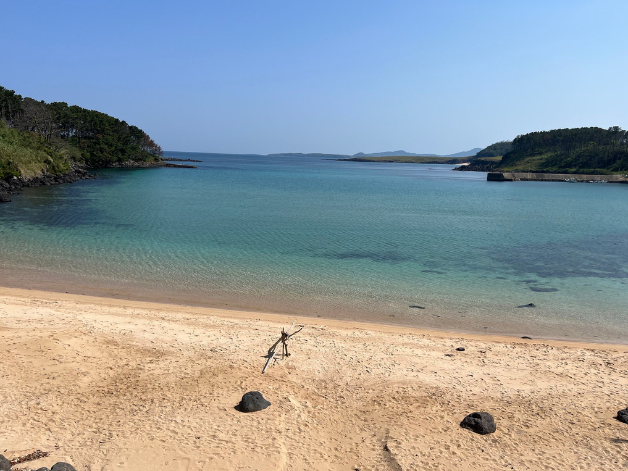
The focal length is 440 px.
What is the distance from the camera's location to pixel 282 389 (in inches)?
349

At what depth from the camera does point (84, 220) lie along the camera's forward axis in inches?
1189

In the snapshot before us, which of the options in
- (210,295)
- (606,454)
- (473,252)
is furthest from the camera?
(473,252)

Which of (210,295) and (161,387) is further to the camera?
(210,295)

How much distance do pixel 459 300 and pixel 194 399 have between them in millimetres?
10923

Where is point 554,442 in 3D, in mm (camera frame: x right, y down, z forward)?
(4035, 3477, 7395)

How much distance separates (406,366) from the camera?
1017cm

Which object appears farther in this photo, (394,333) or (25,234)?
(25,234)

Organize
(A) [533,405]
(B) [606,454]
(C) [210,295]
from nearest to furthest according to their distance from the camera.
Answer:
(B) [606,454] < (A) [533,405] < (C) [210,295]

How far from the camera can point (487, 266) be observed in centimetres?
2104

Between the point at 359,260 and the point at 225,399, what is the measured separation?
13788 millimetres

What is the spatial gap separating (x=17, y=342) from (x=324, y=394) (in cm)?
724

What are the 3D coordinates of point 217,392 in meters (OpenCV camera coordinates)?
(-1.90, 3.10, 8.55)

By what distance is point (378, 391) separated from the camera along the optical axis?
903 centimetres

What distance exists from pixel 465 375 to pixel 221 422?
217 inches

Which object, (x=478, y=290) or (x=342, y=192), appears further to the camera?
(x=342, y=192)

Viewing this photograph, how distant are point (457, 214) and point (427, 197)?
19.3m

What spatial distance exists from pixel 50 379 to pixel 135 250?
13.9 metres

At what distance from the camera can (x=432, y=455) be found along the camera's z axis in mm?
6925

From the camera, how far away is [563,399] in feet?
29.1

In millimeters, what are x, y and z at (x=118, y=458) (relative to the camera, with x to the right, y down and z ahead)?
(-2892, 3295, 6408)

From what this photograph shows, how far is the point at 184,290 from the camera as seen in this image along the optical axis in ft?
53.2

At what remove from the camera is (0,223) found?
27.1m
